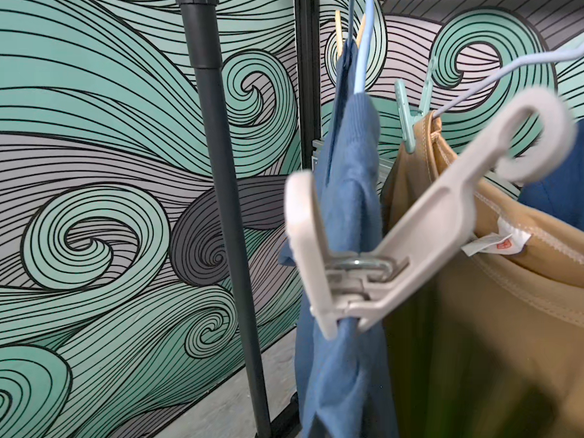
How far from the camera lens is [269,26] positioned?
1.707 ft

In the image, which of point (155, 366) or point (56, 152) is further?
point (155, 366)

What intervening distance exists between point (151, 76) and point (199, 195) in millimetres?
171

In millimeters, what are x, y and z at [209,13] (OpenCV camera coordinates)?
(-57, -138, 250)

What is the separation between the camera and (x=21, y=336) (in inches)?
18.21

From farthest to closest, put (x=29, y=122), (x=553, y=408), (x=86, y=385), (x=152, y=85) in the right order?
1. (x=86, y=385)
2. (x=152, y=85)
3. (x=29, y=122)
4. (x=553, y=408)

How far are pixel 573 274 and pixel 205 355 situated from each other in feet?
2.147

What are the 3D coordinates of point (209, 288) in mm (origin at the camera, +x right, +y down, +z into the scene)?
(-143, 116, 622)

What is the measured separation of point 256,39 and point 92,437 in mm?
635

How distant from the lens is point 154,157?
1.607 ft

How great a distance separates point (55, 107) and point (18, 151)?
5.7cm

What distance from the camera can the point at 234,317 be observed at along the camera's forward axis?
2.244 feet

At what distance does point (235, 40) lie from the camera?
49.6cm

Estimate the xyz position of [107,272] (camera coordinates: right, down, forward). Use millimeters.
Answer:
(-250, 70, 501)

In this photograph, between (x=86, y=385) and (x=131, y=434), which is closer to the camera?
(x=86, y=385)

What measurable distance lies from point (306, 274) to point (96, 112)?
44.9cm

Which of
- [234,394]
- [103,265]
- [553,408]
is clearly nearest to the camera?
[553,408]

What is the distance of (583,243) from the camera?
4.55 inches

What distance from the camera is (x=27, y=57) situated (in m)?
0.376

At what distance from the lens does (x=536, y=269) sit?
0.451 feet

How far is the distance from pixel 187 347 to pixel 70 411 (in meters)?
0.171

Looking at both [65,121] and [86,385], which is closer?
[65,121]

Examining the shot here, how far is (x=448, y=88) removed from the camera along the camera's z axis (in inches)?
16.33
